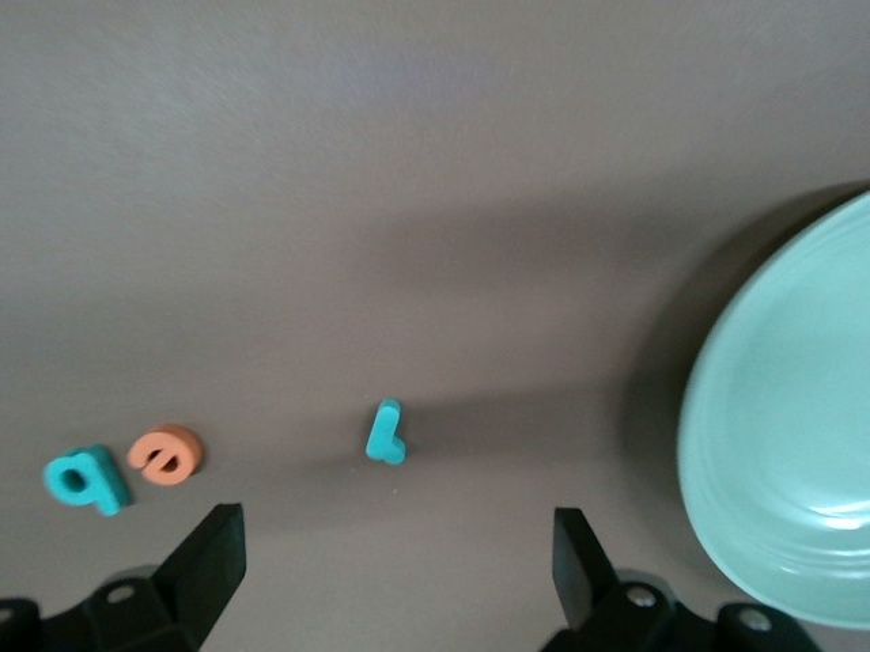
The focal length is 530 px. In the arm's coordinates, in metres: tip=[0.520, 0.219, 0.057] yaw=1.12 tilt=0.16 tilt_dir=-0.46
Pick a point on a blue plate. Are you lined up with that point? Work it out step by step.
Blue plate: pixel (775, 420)
Going straight down, the gripper lands at: (411, 426)
Offset right in the picture ~ 0.156 m
Offset up in the picture ~ 0.002 m
Picture right, in the arm's axes = (cos(yaw), sin(yaw)) = (cos(1.12), sin(1.12)) = (0.436, 0.900)
Picture up, in the arm's axes = (-sin(yaw), cos(yaw)) = (-0.900, 0.436)
Move = offset right * picture right + offset up * picture up = 0.156 * (0.436, 0.900) + 0.002 * (-0.900, 0.436) = (0.066, 0.141) m
Goal = tip + move = (0.520, 0.219) + (0.066, 0.141) = (0.586, 0.360) m
Distance to move = sqrt(0.066**2 + 0.141**2) = 0.156 m
Lined up (within 0.02 m)? 0.156 >= 0.02, so no
